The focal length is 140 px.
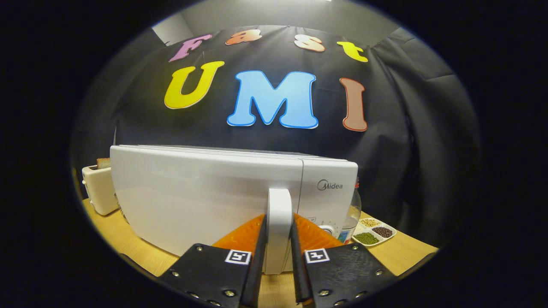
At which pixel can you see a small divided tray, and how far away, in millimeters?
(373, 233), 262 millimeters

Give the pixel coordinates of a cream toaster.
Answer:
[99, 190]

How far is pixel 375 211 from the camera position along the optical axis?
1.686 feet

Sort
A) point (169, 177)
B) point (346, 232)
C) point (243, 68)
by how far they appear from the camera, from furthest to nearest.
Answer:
point (243, 68) → point (346, 232) → point (169, 177)

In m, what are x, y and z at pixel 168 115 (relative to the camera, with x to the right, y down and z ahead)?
(-0.485, -0.226, 0.454)

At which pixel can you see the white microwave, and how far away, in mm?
[205, 196], 138 mm

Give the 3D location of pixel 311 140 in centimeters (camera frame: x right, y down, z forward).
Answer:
(12.4, -7.8, 49.7)

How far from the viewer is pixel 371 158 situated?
514 millimetres

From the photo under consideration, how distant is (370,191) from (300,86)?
0.598 meters

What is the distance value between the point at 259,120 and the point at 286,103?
12.5cm

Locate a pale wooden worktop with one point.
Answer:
(411,252)

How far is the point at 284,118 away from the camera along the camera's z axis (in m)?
0.484

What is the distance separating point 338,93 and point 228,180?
584mm

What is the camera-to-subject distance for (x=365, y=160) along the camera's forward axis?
517 millimetres

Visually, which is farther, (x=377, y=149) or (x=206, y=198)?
(x=377, y=149)

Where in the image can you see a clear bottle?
(352, 215)

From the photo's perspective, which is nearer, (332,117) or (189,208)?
(189,208)

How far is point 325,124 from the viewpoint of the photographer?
0.496 meters

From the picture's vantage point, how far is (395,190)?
48.7 centimetres

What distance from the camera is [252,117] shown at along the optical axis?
47.9 centimetres

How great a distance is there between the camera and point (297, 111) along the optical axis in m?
0.484

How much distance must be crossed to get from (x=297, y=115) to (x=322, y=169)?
39.5cm
